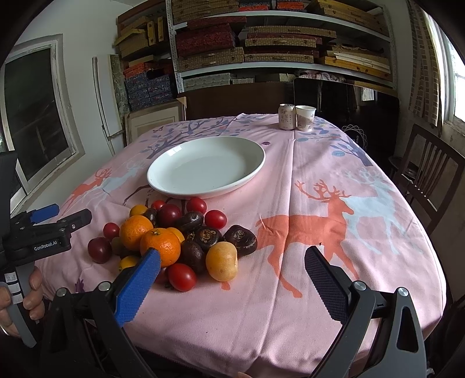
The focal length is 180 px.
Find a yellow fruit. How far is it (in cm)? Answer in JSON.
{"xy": [221, 256], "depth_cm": 17.4}
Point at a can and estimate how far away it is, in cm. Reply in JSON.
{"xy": [286, 112], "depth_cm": 54.8}
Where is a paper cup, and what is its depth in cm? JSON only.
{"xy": [305, 113], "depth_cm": 52.0}
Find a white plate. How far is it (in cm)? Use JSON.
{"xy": [209, 167], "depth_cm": 40.0}
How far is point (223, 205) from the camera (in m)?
0.30
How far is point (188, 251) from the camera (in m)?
0.18
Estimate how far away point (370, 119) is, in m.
1.01
